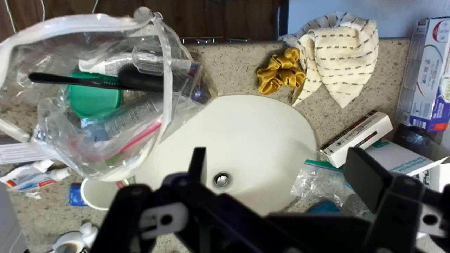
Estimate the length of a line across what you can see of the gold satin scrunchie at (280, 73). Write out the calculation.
Physical size ≈ 8.7 cm
Edges: (256, 74), (300, 68)
Size in pixels = √((300 - 256)² + (74 - 68)²) = 44 px
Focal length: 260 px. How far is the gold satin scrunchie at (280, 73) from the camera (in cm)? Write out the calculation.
Distance from the camera = focal length · physical size / size in pixels = 260 · 8.7 / 44 = 51.4 cm
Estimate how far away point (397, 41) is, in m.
0.553
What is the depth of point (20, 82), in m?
0.369
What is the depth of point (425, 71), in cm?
51.9
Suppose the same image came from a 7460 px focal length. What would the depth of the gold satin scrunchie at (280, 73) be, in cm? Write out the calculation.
Distance from the camera = focal length · physical size / size in pixels = 7460 · 8.7 / 44 = 1475.0 cm
